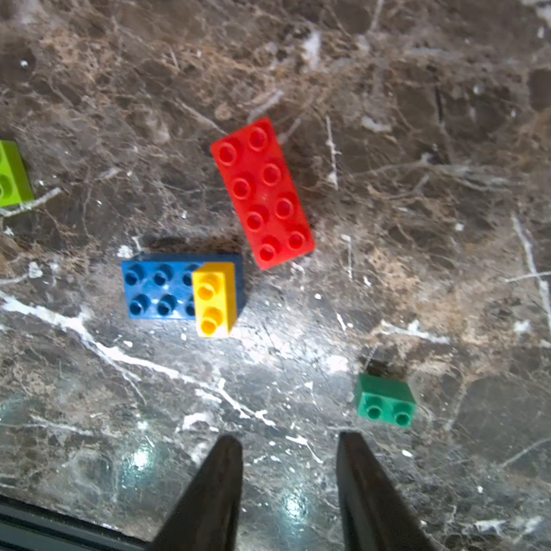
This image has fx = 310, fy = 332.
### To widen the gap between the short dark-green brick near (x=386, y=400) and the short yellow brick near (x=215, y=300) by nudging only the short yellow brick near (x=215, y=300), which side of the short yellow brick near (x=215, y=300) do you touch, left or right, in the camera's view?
Right.

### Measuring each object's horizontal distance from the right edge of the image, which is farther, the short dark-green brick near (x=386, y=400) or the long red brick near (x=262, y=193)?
The long red brick.

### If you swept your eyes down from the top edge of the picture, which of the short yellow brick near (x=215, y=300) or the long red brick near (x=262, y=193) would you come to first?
The long red brick.

